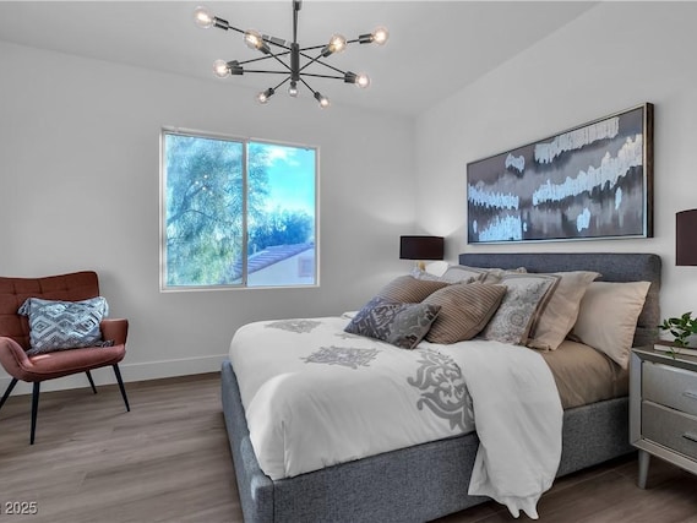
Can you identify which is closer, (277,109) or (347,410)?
(347,410)

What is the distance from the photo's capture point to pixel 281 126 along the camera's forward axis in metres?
3.83

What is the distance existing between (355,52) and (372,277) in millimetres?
2303

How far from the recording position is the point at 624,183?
2227 mm

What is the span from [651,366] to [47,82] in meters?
4.58

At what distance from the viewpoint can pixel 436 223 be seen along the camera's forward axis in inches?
158

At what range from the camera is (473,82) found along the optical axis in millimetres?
3456

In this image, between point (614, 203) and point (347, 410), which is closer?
point (347, 410)

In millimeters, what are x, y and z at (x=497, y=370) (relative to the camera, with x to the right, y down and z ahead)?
(673, 490, 1612)

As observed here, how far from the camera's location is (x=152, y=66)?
3.30 m

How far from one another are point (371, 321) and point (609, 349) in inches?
50.9

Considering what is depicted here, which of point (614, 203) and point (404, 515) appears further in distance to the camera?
point (614, 203)

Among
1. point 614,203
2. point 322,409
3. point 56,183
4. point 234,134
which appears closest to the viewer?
point 322,409

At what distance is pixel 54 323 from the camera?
262 centimetres

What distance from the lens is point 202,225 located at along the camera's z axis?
3.64 meters

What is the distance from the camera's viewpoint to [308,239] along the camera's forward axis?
13.3ft

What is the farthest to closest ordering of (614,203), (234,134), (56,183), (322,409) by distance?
(234,134) → (56,183) → (614,203) → (322,409)

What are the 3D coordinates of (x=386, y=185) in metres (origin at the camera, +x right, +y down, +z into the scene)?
(0.46, -0.90, 4.30)

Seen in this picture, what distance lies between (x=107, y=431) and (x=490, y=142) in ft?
12.1

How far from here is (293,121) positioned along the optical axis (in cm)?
387

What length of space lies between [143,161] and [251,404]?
110 inches

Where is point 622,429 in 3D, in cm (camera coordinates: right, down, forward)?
(145, 89, 188)

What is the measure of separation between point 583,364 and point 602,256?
2.83 ft
